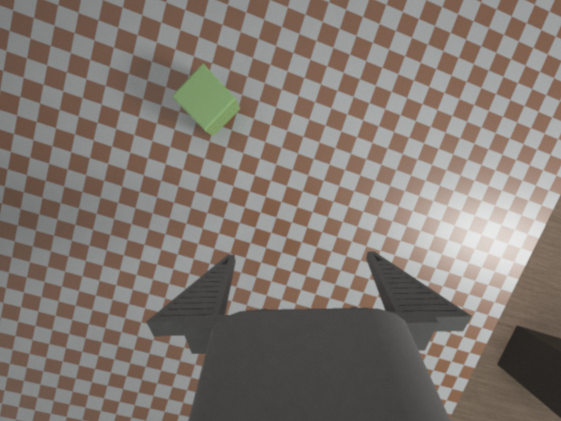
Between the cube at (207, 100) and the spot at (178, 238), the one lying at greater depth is the spot at (178, 238).
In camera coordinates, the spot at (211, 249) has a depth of 20.4cm.
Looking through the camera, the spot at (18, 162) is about 18.5cm away.
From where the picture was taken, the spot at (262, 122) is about 19.1cm away.
